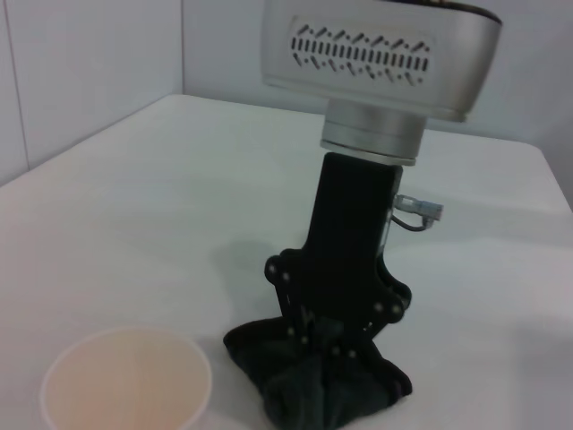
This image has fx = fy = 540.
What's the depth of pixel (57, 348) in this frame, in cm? ~37.2 cm.
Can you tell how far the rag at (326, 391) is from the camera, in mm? ~322 mm.
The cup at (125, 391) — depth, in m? ~0.270 m.
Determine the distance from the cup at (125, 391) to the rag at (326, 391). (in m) ~0.117 m.
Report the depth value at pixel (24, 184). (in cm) ~58.3 cm.
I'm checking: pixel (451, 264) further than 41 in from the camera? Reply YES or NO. NO.
